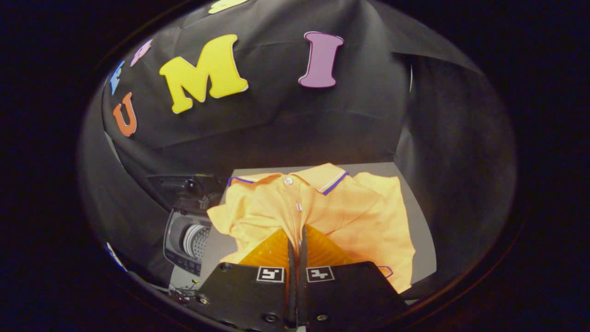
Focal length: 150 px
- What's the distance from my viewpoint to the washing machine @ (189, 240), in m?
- 0.433 metres
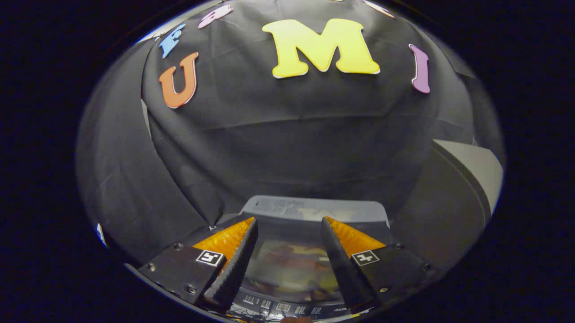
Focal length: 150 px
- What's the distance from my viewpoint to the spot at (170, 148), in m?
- 0.655 metres
